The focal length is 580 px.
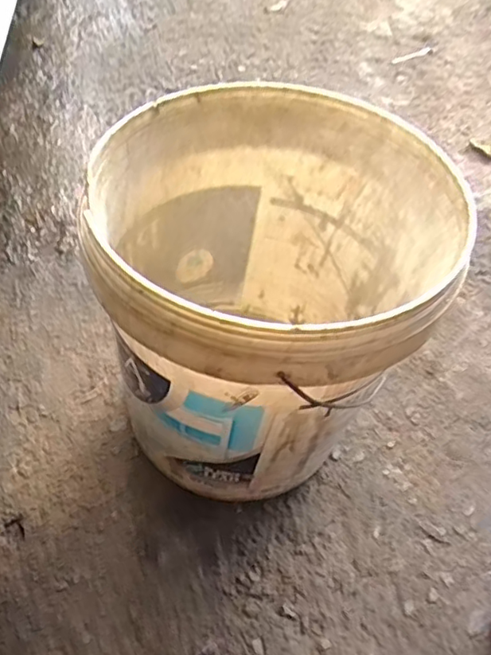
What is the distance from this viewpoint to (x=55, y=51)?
4.111ft

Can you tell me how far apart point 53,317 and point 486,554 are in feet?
1.959

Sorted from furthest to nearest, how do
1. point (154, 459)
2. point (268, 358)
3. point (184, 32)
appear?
point (184, 32) > point (154, 459) > point (268, 358)

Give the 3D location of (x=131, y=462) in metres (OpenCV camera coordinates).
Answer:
(-0.132, 0.155, 0.652)

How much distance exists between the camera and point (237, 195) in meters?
0.652

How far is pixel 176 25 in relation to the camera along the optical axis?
1.373 m

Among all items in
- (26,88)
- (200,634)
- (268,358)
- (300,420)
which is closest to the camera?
(268,358)

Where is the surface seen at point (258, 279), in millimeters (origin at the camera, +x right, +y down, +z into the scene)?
(13, -57, 739)

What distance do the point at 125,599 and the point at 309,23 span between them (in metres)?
1.317

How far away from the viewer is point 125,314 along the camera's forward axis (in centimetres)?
41.4

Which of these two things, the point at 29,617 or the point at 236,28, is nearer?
the point at 29,617

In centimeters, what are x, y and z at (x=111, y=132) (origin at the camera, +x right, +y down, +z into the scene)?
(-11.4, -16.2, 49.6)

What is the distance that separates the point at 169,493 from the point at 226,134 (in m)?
0.380

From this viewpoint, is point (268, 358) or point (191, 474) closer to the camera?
point (268, 358)

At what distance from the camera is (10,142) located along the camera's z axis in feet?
3.384

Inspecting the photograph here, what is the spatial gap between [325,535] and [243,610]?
12.1 centimetres

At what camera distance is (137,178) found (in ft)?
1.833

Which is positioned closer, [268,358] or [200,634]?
[268,358]

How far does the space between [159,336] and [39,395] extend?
36.6 centimetres

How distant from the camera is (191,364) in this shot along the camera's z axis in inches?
15.93

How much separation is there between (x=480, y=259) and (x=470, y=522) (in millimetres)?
431

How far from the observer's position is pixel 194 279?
72.1 cm

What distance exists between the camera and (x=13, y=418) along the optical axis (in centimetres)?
67.6
